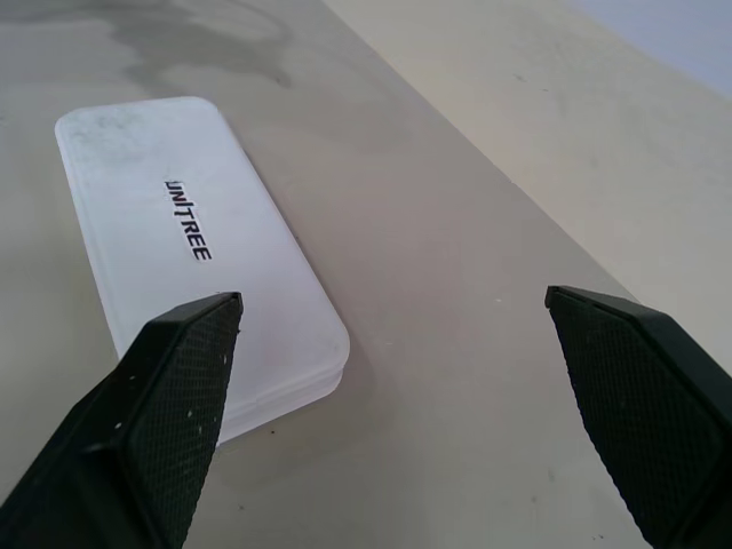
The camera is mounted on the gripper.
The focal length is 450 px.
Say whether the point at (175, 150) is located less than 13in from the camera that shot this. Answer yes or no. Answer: Yes.
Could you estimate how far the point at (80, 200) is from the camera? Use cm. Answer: Approximately 18.5cm.
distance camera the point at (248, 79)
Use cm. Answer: I'd say 31.6cm.
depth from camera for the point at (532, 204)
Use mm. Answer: About 301mm.
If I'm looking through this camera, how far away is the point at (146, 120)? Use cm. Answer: 22.4cm from the camera.
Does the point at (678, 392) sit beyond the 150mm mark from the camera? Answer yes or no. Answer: No.
